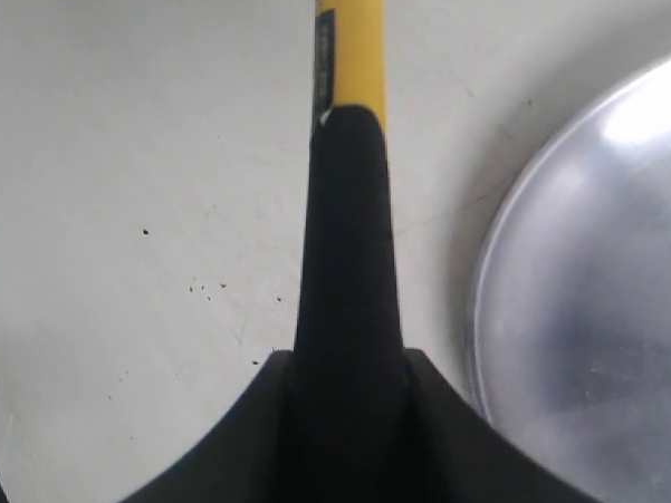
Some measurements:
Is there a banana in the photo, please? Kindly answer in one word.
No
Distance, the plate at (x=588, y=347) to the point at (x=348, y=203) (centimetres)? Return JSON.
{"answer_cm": 14.3}
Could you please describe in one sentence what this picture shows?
A dark gripper and a yellow and black object are seen over a pale, speckled surface, with part of a round, shiny grey metallic dish on the right.
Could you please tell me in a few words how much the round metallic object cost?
Can't tell from the photo.
